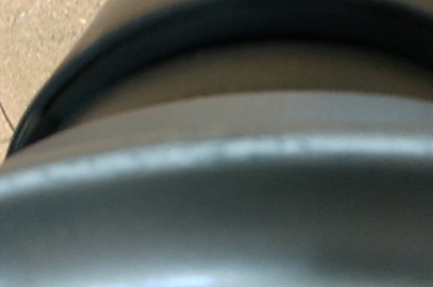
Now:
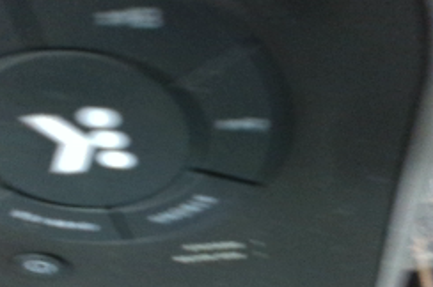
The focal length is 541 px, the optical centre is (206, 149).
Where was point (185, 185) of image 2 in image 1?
out of view
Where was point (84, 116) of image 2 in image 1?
out of view
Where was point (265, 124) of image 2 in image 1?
out of view
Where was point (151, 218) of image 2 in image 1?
out of view
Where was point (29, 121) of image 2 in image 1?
out of view
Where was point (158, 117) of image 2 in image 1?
out of view
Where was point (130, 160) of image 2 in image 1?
out of view
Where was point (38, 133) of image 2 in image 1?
out of view
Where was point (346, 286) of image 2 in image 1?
out of view
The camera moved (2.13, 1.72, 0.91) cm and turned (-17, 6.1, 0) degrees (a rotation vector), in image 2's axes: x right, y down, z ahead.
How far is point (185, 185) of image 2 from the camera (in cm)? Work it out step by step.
Match in image 1: out of view, so can't triangulate
Depth by eye ≈ 9.9 cm
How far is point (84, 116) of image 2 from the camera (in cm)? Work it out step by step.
Match in image 1: out of view, so can't triangulate
Depth by eye ≈ 8.4 cm
